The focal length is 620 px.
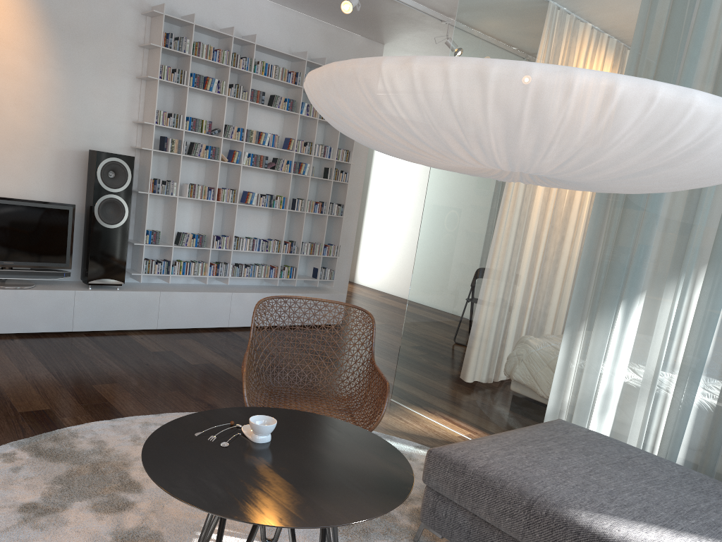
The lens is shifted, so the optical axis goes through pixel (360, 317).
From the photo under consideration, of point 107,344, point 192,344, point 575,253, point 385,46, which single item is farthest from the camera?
point 385,46

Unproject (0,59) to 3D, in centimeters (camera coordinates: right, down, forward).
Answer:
(-241, -172, 416)

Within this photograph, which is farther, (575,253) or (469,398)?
(469,398)

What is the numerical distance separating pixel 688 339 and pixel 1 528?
112 inches

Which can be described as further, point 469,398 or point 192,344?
point 192,344

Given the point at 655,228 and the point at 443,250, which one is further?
the point at 443,250

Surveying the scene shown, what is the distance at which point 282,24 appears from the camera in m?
5.43

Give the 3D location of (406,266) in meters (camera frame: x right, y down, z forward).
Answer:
(0.63, -0.71, 8.64)

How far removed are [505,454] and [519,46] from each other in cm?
227

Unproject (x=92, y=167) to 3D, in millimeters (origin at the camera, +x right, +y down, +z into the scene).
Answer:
(-1907, -1067, 4432)

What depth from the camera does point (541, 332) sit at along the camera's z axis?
3338 mm

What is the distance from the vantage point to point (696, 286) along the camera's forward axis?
2752 mm

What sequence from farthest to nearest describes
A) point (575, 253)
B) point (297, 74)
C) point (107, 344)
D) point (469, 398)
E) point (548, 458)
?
point (297, 74) → point (107, 344) → point (469, 398) → point (575, 253) → point (548, 458)

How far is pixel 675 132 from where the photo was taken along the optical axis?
4.67 feet

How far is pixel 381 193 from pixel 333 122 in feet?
23.4

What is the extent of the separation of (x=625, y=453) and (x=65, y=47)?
4.41m

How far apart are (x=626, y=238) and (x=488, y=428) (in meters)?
1.30

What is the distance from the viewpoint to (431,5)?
474 cm

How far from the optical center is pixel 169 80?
472 cm

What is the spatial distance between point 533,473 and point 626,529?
0.38 meters

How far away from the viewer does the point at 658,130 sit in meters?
1.42

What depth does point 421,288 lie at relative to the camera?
3981 millimetres

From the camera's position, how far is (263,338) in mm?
3369
